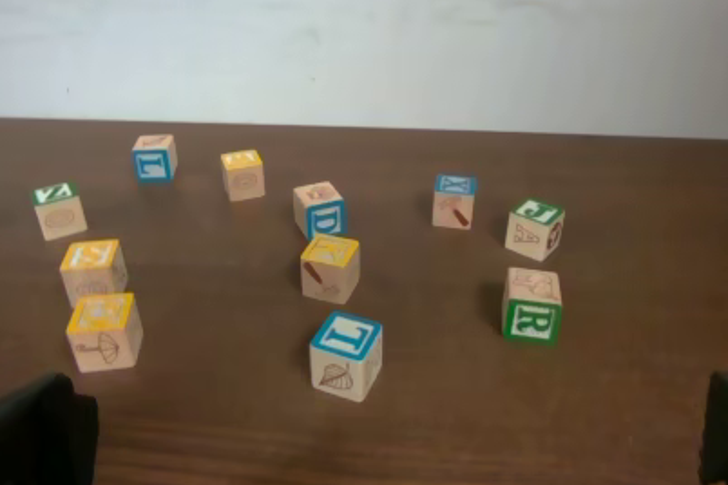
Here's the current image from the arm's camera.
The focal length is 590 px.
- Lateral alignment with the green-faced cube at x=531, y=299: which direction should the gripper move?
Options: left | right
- right
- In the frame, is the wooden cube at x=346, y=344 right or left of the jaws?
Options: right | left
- left
